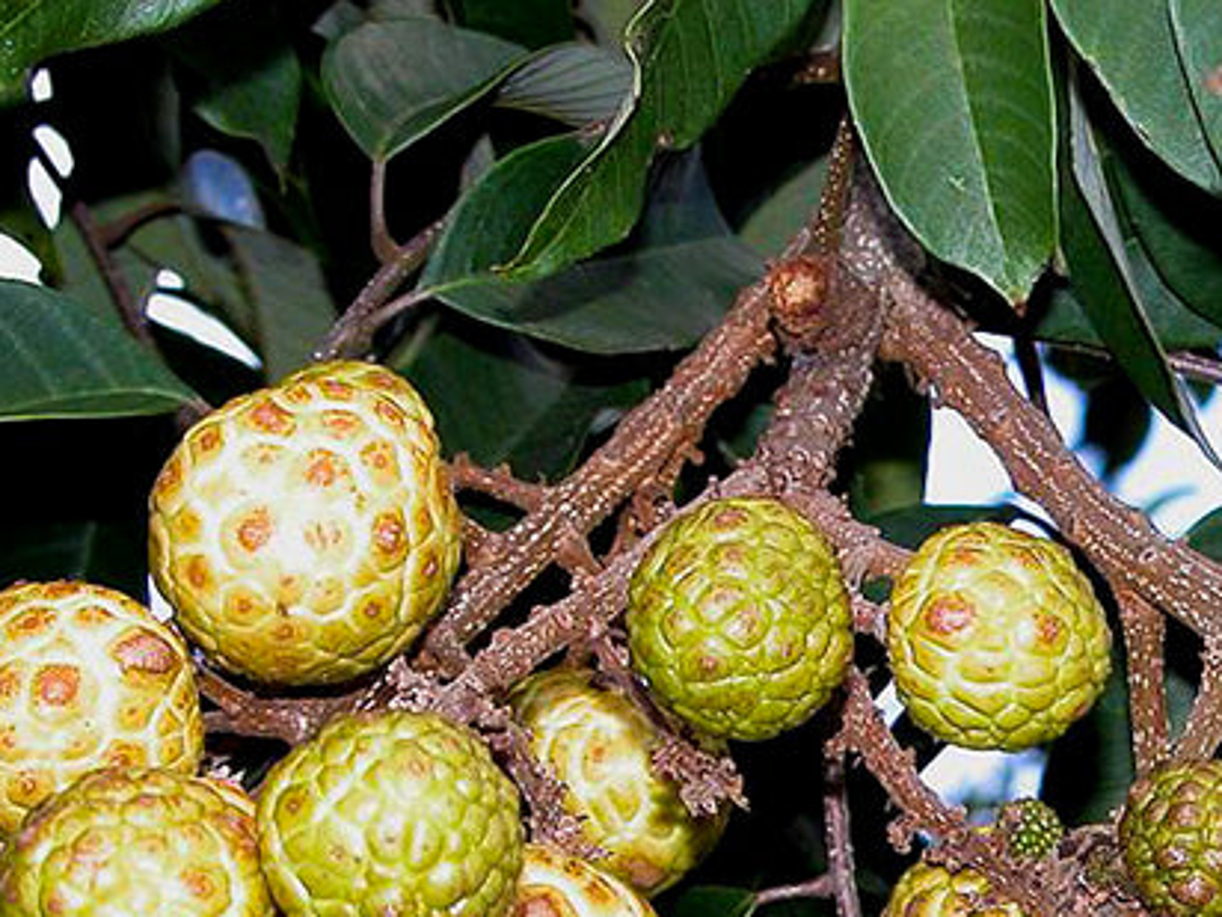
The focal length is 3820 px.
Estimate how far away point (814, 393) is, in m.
0.387
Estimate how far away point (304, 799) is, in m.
0.327
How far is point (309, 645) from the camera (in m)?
0.351
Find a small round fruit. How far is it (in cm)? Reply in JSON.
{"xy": [306, 526], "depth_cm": 34.8}
